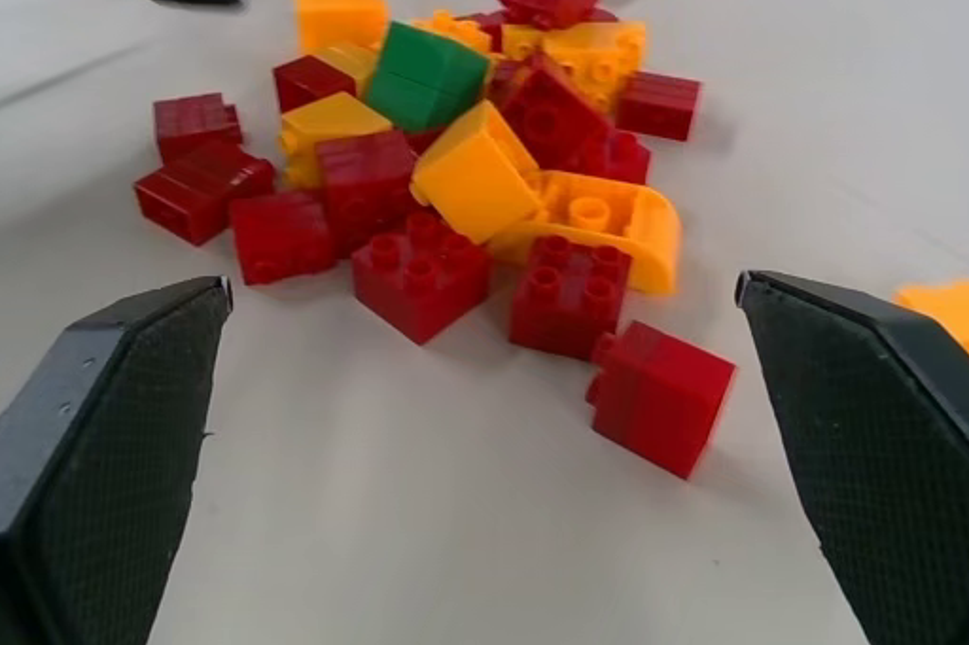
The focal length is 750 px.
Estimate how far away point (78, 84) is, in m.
0.37
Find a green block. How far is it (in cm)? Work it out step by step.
Position in the image: (419, 55)
Endpoints: (383, 47), (484, 73)
Size in the image = √((484 − 383)² + (73 − 47)²) = 104 px
True size ≈ 4.1 cm
Depth = focal length × true size / size in the image = 750 × 4.1 / 104 = 29.6 cm
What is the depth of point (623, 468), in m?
0.20
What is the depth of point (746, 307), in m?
0.10
